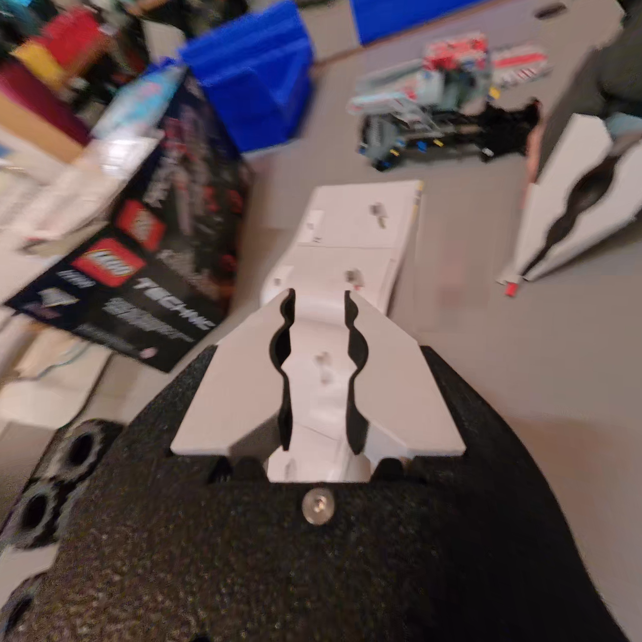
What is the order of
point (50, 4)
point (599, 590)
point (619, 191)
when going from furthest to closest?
point (50, 4) > point (619, 191) > point (599, 590)

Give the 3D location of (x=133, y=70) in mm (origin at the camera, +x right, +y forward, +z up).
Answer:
(-2052, 2950, 2745)

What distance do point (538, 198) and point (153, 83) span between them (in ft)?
1.310

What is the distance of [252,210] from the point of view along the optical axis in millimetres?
380

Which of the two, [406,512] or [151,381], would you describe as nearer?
[406,512]

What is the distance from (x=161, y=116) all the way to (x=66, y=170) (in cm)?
12.3

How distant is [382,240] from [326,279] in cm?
7.3

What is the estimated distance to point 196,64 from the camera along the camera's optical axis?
516 millimetres

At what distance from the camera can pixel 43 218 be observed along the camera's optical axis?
221mm

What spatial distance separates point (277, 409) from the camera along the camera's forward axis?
0.072m

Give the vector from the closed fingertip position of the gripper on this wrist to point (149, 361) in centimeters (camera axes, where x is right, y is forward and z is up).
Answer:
(-17.1, 11.7, -5.5)

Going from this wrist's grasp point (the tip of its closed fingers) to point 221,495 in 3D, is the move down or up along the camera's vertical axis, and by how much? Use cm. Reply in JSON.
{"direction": "down", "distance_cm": 4.8}

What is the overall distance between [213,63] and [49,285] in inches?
22.22

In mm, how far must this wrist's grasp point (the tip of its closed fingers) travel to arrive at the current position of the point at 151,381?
247

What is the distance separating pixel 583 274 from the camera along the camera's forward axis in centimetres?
20.5

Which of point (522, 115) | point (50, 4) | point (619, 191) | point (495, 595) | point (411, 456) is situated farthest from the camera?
point (50, 4)

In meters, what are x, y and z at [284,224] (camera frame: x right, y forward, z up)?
(-0.047, 0.345, 0.123)

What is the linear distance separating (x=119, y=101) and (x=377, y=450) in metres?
0.459

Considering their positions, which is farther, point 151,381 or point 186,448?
point 151,381

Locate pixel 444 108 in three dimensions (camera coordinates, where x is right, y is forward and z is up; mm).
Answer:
(130, 284, 224)

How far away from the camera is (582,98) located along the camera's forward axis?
16.7cm

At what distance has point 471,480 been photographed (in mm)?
58

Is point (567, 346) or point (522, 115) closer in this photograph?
point (567, 346)

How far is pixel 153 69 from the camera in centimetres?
50.3

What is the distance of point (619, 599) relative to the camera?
13.1cm

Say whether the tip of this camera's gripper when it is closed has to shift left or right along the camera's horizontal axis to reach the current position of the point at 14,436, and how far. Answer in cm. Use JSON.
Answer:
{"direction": "left", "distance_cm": 36.6}

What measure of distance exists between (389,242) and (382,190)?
8.2cm
